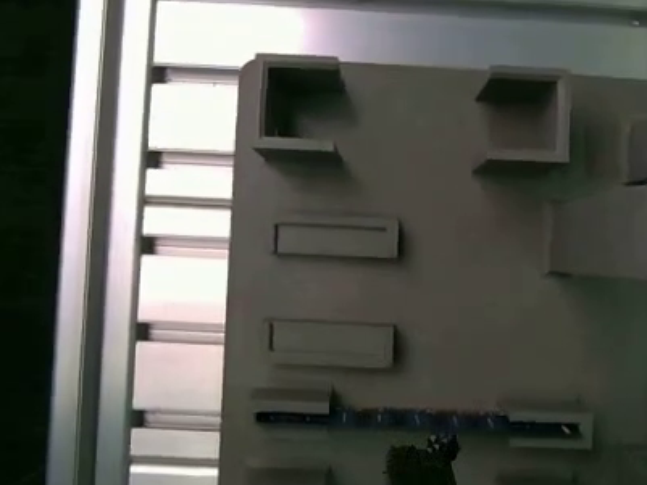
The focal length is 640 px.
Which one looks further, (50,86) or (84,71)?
(50,86)

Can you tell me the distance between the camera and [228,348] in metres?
0.29

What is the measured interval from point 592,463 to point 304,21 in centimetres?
24.2

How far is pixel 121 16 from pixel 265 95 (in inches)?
3.87

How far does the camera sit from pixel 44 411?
1.16 metres

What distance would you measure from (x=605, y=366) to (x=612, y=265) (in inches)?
4.23

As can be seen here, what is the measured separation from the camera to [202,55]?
0.983 ft

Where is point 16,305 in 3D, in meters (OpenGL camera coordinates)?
(-0.534, -0.109, -1.167)

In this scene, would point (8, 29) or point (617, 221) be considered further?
point (8, 29)

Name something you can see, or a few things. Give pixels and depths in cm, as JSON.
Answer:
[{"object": "grey fixture", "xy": [463, 297], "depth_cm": 28.4}]

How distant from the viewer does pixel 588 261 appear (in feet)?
0.72

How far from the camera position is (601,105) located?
280mm

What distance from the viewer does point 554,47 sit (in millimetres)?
287

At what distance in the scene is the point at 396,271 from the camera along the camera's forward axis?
28.6 cm

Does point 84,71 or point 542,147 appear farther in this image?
point 84,71

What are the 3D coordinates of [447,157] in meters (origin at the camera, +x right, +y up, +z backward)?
(0.056, 0.039, -0.285)

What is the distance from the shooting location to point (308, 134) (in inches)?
11.40

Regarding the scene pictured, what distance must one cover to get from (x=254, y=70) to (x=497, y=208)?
12.2 cm
